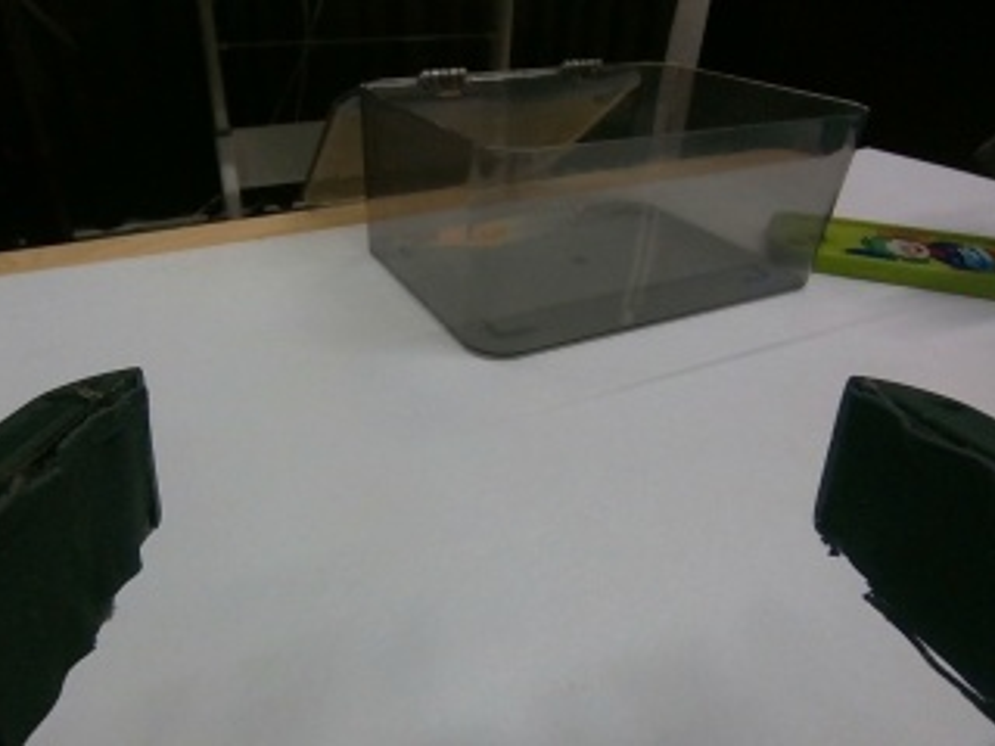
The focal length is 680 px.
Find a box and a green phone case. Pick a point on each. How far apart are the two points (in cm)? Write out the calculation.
Box: pixel (589, 191), depth ≈ 28.9 cm
Green phone case: pixel (900, 256), depth ≈ 40.6 cm
Offset across the image ≈ 21.8 cm
Depth offset = 40.6 − 28.9 = 11.7 cm
Distance = √(offset across the image² + depth offset²) = √(21.8² + 11.7²) = 24.7 cm
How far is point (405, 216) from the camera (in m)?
0.360
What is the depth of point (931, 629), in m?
0.074
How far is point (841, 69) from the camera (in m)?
1.272
